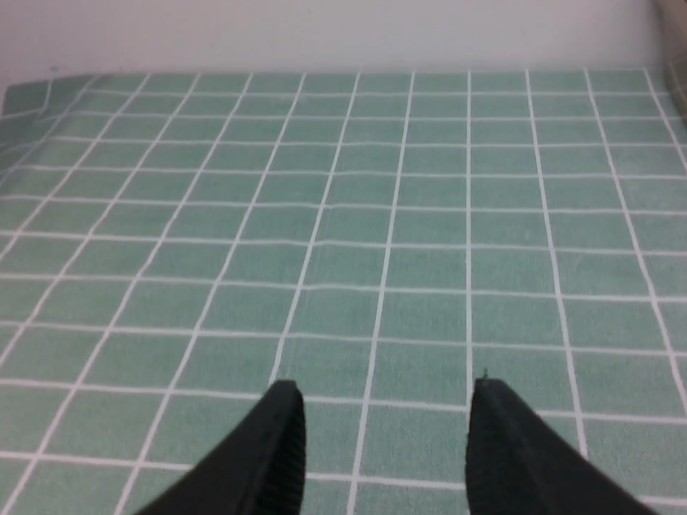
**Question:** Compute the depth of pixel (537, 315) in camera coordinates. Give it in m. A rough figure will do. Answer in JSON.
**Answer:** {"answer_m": 0.33}

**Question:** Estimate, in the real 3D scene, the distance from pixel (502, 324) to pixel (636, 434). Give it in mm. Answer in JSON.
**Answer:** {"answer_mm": 83}

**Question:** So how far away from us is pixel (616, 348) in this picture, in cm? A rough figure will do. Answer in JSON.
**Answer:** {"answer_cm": 31}

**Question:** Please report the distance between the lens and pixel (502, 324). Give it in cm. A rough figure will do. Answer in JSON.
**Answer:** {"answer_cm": 33}

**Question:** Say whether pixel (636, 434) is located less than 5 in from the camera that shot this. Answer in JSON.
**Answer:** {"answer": false}

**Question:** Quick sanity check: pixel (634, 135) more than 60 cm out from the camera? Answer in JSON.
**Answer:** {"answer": false}

